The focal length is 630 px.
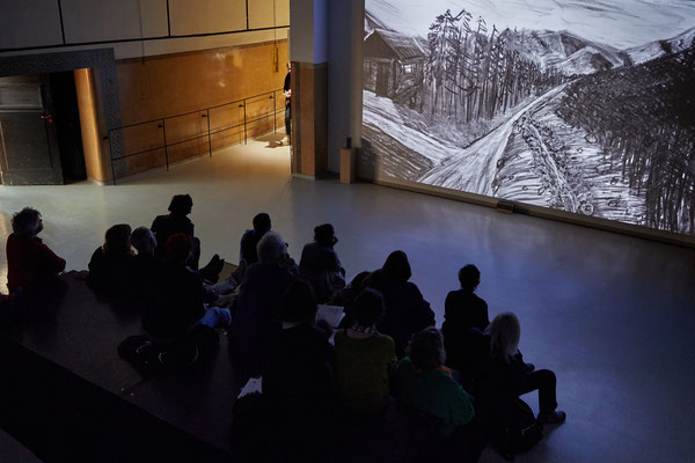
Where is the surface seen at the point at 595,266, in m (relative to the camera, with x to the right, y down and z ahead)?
(2.78, 0.40, 7.09)

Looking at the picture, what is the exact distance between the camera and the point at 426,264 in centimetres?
707

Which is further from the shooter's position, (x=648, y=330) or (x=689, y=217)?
(x=689, y=217)

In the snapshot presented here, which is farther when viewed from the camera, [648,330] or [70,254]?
[70,254]

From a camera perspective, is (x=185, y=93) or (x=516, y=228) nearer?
(x=516, y=228)

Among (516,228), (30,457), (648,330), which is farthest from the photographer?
(516,228)

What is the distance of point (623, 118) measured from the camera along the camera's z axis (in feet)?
25.1

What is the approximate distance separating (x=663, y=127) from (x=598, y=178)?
96 cm

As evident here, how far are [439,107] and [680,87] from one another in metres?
3.06

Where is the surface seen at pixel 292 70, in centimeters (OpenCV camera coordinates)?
(-87, -256, 1002)

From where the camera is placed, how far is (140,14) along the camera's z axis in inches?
388

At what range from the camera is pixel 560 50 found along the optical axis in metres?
7.81

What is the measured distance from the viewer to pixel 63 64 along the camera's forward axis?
8.94m

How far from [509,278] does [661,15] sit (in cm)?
345

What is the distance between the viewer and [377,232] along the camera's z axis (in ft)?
26.3

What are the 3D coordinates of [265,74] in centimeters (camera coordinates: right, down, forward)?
(-169, -325, 1311)

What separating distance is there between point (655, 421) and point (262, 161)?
27.1 ft

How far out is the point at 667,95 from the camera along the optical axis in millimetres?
7320

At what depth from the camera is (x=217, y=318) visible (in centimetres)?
436

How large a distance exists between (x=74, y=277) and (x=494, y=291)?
3951 mm

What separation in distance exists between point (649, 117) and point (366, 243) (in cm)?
367

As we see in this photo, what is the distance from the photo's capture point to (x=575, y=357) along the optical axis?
5.31 metres

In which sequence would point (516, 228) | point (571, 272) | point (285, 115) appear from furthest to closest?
point (285, 115), point (516, 228), point (571, 272)
